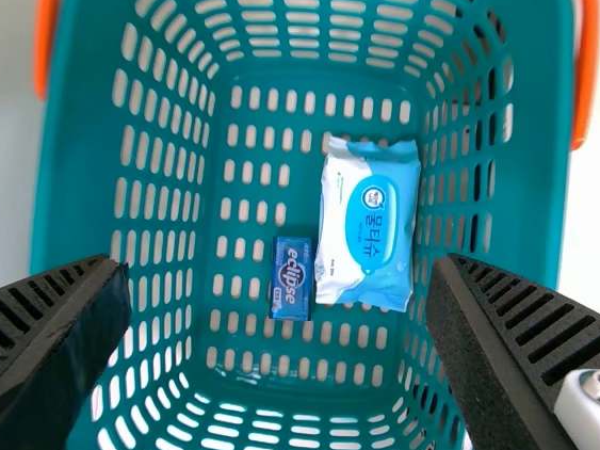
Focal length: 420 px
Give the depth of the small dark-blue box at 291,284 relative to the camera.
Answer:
From the viewpoint of this photo, the small dark-blue box at 291,284 is 380 millimetres away.
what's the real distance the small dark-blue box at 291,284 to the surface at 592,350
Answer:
distance from the small dark-blue box at 291,284 to the surface at 592,350 is roughly 313 millimetres
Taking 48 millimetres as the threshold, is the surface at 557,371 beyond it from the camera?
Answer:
Yes
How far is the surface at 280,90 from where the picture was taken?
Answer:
The distance between the lens and the surface at 280,90 is 405 millimetres.
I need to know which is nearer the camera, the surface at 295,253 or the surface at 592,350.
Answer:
Between the surface at 295,253 and the surface at 592,350, the one closer to the camera is the surface at 592,350.
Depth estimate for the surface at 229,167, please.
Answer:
The camera is separated from the surface at 229,167 by 409 millimetres.
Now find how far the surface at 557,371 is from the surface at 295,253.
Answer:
The 3D distance between the surface at 295,253 and the surface at 557,371 comes to 313 millimetres.
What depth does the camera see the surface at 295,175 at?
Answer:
The camera sees the surface at 295,175 at a depth of 404 millimetres.
